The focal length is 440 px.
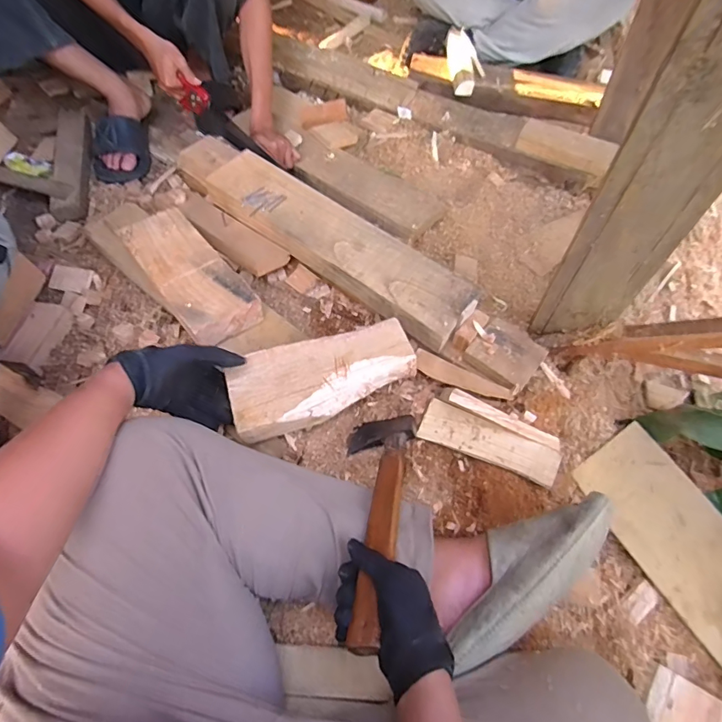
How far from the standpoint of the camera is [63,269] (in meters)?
0.865

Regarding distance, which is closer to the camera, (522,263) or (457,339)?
(457,339)

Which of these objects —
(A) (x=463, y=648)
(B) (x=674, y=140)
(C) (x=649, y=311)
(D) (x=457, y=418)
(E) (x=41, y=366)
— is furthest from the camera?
(C) (x=649, y=311)

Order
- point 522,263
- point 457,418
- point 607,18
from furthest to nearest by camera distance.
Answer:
point 607,18 → point 522,263 → point 457,418

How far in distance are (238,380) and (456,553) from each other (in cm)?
38.3

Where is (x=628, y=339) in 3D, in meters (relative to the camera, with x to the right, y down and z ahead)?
(0.402, -0.032, 0.655)

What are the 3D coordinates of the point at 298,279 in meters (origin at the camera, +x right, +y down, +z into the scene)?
(-0.121, -0.160, 0.852)

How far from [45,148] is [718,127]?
4.089 feet

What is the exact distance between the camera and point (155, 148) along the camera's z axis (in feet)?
3.548

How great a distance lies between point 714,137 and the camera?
421 mm

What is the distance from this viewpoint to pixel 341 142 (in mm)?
1030

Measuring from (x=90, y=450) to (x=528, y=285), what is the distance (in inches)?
31.67

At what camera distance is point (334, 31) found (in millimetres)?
1415

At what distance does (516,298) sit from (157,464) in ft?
2.249

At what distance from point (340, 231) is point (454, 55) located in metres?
0.807

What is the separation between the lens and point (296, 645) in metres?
0.562

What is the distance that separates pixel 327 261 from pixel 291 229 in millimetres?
103

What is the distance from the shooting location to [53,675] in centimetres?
39.9

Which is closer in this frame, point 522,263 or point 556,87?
point 522,263

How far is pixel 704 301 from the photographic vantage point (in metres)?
1.183

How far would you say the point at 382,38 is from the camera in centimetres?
141.9

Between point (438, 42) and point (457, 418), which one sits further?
point (438, 42)

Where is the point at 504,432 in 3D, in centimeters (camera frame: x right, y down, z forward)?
(22.3, 11.2, 67.8)
